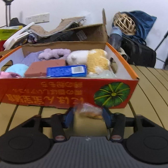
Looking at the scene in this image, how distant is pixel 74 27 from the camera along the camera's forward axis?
1.594 feet

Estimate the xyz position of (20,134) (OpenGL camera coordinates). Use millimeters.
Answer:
(-49, -37, -54)

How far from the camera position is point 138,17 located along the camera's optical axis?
53.8 centimetres

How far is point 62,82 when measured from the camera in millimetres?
129

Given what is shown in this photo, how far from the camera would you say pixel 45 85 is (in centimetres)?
13.1

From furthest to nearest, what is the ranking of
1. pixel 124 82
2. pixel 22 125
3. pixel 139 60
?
pixel 139 60, pixel 124 82, pixel 22 125

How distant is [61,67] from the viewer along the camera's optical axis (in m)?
0.17

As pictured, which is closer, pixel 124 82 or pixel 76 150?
pixel 76 150

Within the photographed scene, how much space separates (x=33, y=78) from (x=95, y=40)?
1.421 feet

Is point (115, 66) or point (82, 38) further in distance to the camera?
point (82, 38)

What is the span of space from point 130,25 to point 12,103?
2.689 feet

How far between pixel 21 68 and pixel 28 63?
0.156 feet

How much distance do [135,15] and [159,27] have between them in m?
0.45

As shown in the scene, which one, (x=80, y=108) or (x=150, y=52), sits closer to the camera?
(x=80, y=108)

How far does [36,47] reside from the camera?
1.032ft

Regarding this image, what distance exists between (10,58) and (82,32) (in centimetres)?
37.4

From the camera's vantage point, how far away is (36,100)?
15.3 centimetres

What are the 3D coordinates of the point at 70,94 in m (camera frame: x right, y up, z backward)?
(-0.021, -0.016, -0.145)

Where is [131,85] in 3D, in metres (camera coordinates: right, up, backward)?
(0.074, -0.001, -0.137)

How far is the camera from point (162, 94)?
21.0cm

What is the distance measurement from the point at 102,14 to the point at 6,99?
2.048 feet

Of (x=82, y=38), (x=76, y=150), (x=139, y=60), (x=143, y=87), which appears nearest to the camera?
(x=76, y=150)

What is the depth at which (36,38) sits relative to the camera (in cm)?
40.7
